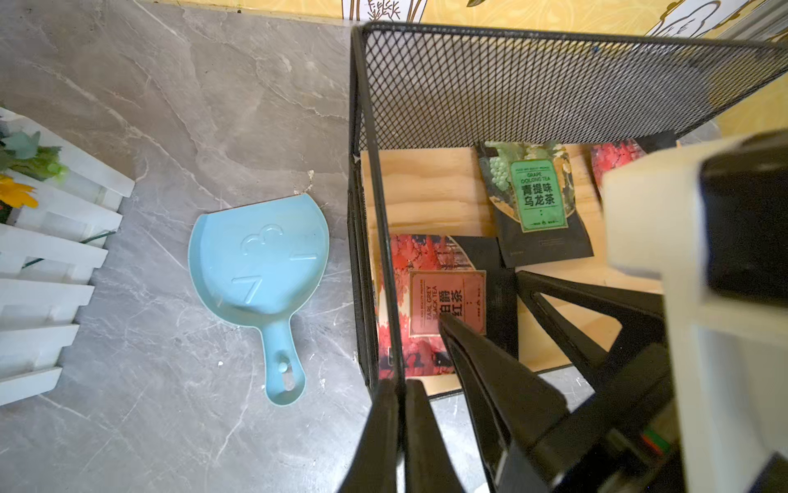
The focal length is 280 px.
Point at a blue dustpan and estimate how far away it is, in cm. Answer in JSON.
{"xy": [258, 249], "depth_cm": 31.4}
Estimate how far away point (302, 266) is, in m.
0.317
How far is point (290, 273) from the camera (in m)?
0.314
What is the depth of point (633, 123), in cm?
21.0
